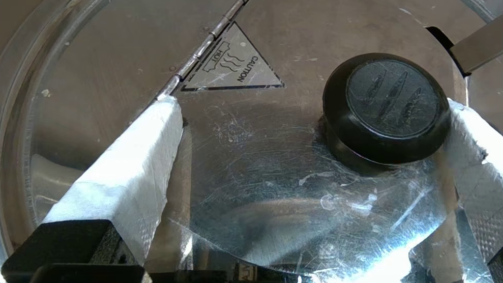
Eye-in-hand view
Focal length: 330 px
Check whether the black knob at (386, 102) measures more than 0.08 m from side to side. no
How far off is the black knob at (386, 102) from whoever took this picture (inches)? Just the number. 4
